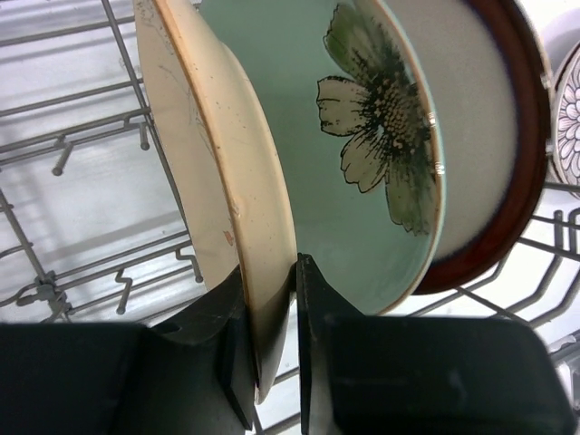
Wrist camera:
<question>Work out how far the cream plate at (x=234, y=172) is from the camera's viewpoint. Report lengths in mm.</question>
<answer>97 millimetres</answer>
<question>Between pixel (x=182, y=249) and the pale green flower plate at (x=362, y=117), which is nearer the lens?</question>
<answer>the pale green flower plate at (x=362, y=117)</answer>
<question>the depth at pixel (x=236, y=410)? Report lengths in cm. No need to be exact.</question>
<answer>8 centimetres</answer>
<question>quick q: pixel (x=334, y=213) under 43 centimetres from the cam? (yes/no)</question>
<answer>yes</answer>
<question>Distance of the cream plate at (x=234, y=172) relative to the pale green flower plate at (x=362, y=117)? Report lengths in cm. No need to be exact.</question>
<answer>8 centimetres</answer>
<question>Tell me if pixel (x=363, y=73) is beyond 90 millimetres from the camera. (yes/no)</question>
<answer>yes</answer>
